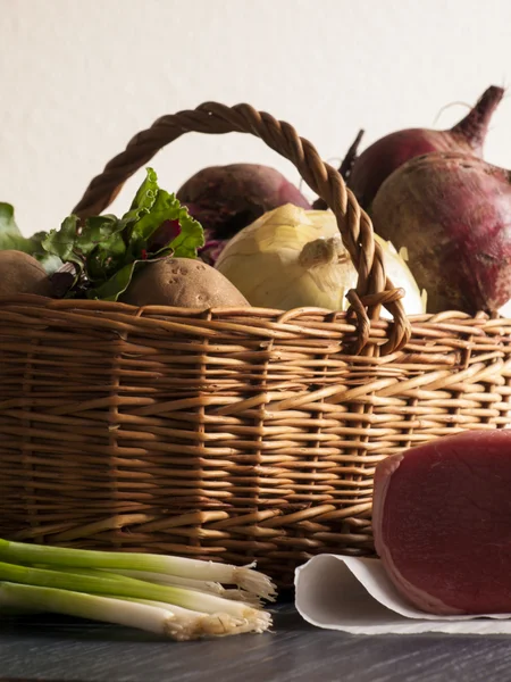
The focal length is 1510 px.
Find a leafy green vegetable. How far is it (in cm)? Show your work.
Pixel: (125, 241)
Opposite edges: (63, 262), (189, 215)
Apparent span = sqrt((189 - 63)^2 + (262 - 215)^2) = 134 px
Physical span ≈ 6.8 cm
Distance from the camera = focal length * physical span / apparent span = 1510 * 6.8 / 134 = 76.6 cm
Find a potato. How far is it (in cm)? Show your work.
Pixel: (182, 285)
Opposite edges: (131, 283), (248, 301)
Apparent span = sqrt((248 - 131)^2 + (301 - 283)^2) = 118 px
Physical span ≈ 5.7 cm
Distance from the camera = focal length * physical span / apparent span = 1510 * 5.7 / 118 = 72.9 cm
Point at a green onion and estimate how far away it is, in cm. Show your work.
Pixel: (193, 585)
Opposite edges: (111, 571), (259, 599)
Apparent span = sqrt((259 - 111)^2 + (599 - 571)^2) = 151 px
Physical span ≈ 6.8 cm
Distance from the camera = focal length * physical span / apparent span = 1510 * 6.8 / 151 = 68.0 cm
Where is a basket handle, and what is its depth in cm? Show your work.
Pixel: (309, 173)
Opposite edges: (150, 127), (402, 293)
Apparent span = sqrt((402 - 150)^2 + (293 - 127)^2) = 302 px
Physical span ≈ 14.8 cm
Distance from the camera = focal length * physical span / apparent span = 1510 * 14.8 / 302 = 74.0 cm
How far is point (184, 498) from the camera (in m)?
0.711
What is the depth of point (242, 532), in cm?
72.0
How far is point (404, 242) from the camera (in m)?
0.873
